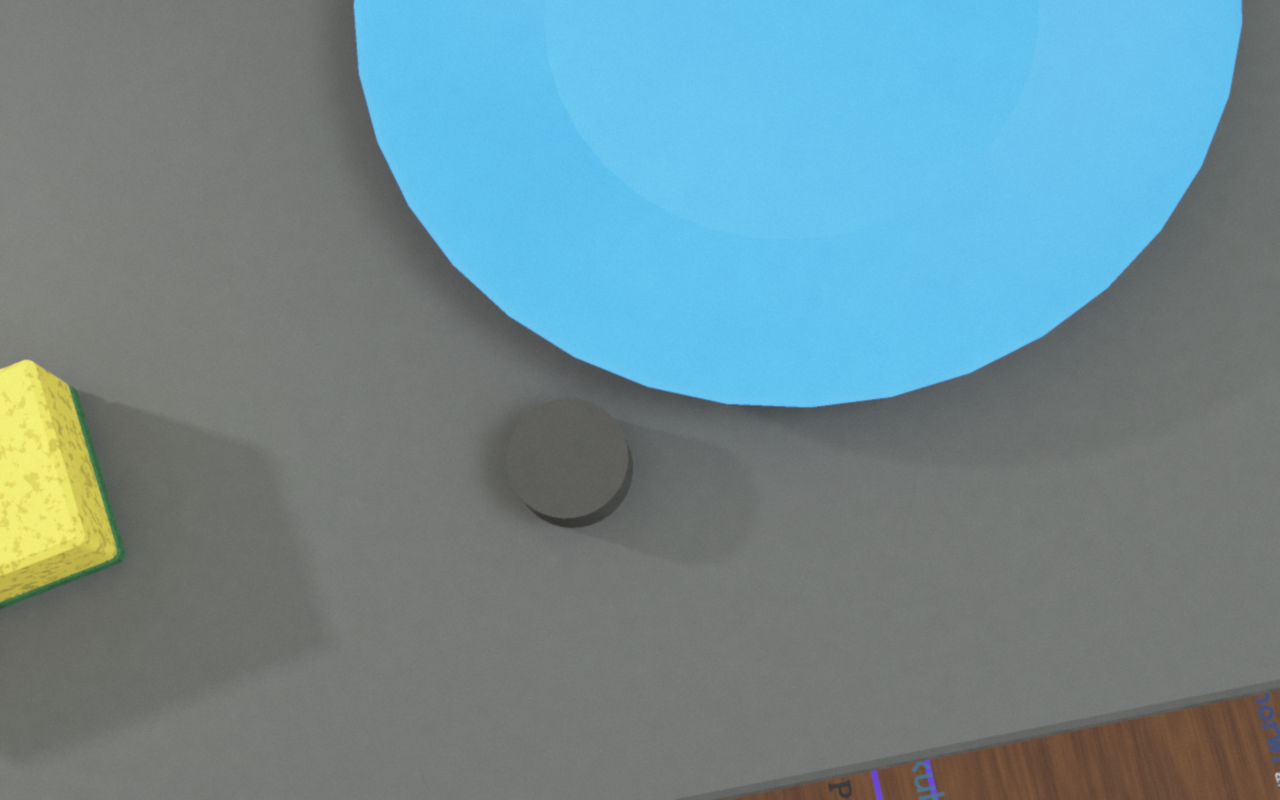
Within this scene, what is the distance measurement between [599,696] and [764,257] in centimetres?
13.5

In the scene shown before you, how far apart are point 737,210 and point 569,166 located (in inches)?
2.05

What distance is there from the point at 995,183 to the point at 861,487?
9.8 centimetres

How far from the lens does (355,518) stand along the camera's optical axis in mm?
514

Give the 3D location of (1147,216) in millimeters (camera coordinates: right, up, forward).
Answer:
(142, 51, 494)

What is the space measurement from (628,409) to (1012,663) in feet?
0.426

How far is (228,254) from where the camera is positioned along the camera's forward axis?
537 millimetres

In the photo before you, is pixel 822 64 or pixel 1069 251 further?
pixel 822 64

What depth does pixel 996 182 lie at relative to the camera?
1.690 feet

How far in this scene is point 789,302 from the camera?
507 mm

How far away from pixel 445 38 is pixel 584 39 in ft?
0.139

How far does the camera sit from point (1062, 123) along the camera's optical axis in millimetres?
516

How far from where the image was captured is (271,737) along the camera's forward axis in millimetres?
500

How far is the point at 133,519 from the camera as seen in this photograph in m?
0.519

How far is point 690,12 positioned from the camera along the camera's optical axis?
1.771 feet

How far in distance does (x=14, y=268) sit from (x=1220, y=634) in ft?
1.217

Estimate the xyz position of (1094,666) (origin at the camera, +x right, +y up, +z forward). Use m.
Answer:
(0.125, -0.073, 0.486)

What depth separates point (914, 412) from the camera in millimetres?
507

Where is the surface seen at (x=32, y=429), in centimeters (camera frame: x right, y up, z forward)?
(-16.9, -0.8, 49.3)

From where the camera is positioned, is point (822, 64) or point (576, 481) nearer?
point (576, 481)
